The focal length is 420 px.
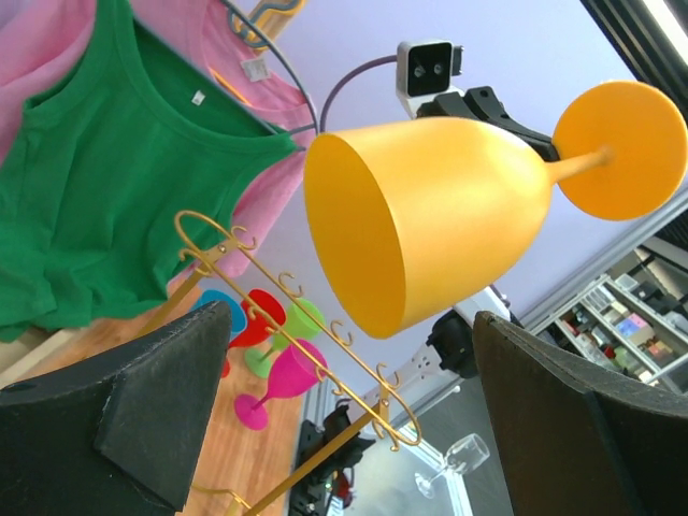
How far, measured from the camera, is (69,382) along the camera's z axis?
0.250ft

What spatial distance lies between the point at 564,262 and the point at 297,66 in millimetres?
715

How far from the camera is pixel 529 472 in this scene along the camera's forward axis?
0.100m

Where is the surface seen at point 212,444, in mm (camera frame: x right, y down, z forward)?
(-218, 288, 657)

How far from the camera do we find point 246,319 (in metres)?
0.666

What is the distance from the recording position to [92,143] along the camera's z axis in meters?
0.567

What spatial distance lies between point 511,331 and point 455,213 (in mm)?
42

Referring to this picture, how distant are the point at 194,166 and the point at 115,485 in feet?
1.942

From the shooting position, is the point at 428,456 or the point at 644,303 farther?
the point at 644,303

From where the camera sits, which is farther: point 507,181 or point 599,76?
point 599,76

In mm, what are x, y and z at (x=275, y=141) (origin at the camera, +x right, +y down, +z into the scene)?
(-111, -178, 619)

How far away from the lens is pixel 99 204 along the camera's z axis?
1.959ft

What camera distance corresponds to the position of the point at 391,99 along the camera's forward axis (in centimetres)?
81.9

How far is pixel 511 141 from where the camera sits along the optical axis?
0.546ft

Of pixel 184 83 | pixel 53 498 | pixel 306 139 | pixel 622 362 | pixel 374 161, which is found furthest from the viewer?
pixel 622 362

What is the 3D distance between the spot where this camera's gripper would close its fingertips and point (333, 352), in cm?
93.5

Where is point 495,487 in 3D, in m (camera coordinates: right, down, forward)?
(1.152, 1.801, 3.318)

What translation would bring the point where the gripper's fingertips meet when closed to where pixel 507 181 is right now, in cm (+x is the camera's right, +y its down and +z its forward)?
(5.7, -4.8, 0.2)

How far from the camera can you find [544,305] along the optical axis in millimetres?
974

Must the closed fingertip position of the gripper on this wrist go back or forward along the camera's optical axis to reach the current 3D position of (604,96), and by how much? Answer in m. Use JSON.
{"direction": "forward", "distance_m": 0.070}

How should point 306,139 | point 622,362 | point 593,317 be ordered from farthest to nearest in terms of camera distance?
point 593,317
point 622,362
point 306,139

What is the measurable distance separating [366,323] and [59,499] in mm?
110

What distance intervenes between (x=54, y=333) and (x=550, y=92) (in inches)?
36.77

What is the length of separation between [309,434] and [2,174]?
66.1 centimetres

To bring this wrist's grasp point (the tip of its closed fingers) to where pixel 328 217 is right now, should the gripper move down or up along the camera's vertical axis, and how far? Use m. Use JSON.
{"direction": "up", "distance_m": 0.036}

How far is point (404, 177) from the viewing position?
0.133 m

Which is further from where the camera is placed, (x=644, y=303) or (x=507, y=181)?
(x=644, y=303)
